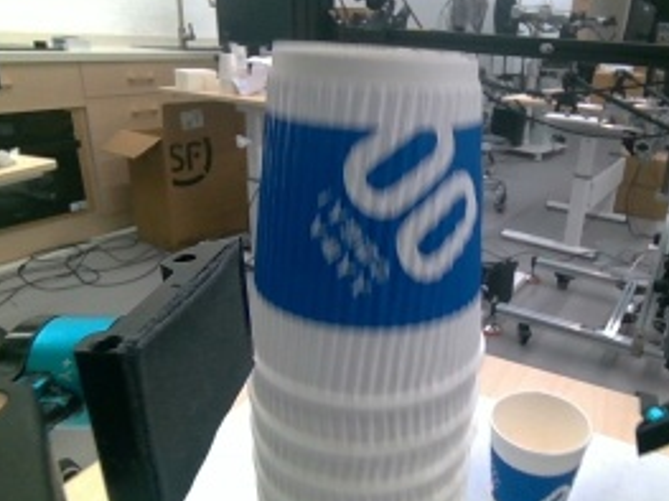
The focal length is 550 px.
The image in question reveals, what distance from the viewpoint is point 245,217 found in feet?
9.11

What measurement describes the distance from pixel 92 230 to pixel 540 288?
208.5cm

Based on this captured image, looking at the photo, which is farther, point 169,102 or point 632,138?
point 169,102

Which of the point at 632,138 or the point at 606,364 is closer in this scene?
the point at 632,138

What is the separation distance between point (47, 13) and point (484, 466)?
3.09 meters

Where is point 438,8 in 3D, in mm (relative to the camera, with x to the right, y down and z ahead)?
(855, -1966, 4435)

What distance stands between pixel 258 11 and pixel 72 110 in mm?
981

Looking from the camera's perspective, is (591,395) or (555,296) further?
(555,296)

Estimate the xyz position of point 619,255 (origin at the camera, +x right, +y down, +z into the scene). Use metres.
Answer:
(1.461, 0.025, 2.661)

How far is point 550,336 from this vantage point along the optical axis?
1.98 metres

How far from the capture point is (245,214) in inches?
109.10

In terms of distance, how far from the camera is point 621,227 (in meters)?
3.06

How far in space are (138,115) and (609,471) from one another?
2.74m

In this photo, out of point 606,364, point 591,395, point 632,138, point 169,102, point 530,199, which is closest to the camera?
point 591,395

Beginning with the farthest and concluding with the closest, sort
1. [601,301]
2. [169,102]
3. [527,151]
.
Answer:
[527,151]
[169,102]
[601,301]

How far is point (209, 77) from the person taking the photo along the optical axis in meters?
2.29

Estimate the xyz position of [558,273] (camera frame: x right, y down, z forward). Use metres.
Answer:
(1.046, 0.106, 2.461)

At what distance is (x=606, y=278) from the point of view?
7.508 ft

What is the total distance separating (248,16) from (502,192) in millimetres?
1759

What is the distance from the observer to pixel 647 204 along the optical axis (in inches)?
120.89

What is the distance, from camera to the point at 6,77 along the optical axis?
91.45 inches

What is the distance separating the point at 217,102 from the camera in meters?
2.52

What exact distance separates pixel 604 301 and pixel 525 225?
866 mm
